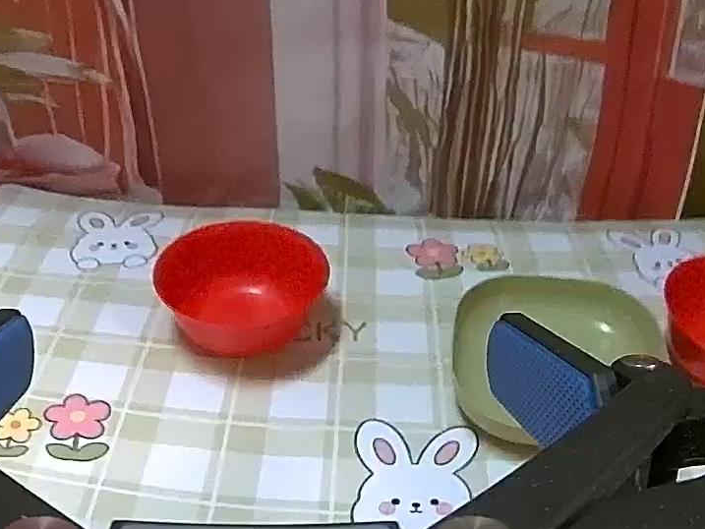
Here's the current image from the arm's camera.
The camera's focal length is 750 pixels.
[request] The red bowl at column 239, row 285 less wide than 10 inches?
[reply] yes
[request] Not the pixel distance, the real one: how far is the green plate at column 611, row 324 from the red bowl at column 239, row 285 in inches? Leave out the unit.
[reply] 10.3
